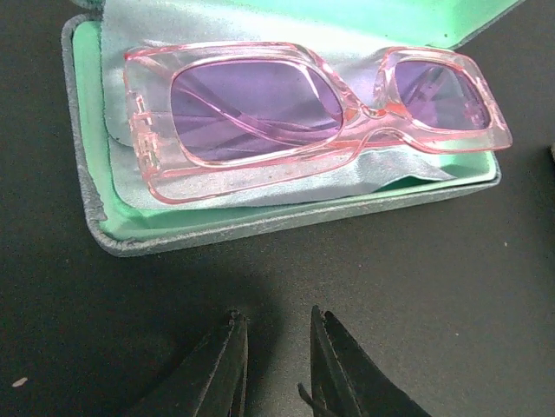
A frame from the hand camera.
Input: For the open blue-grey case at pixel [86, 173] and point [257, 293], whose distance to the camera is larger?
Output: point [257, 293]
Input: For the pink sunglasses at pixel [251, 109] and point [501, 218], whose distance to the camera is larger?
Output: point [501, 218]
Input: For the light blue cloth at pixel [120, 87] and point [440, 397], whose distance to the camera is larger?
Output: point [440, 397]
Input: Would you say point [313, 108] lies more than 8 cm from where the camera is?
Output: yep
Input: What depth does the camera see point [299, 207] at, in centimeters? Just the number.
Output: 10.6
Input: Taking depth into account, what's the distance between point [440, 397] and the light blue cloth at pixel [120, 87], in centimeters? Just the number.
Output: 14.9
